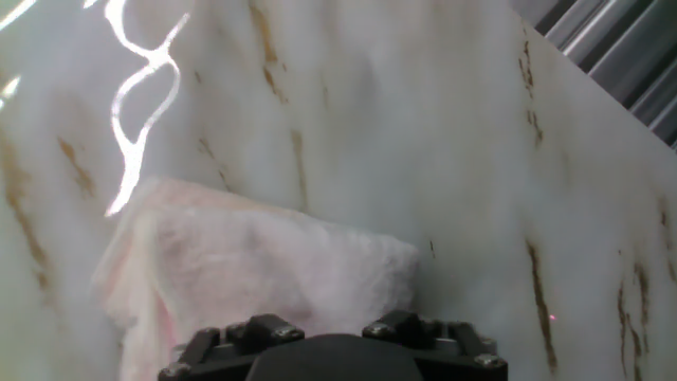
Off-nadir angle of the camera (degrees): 1
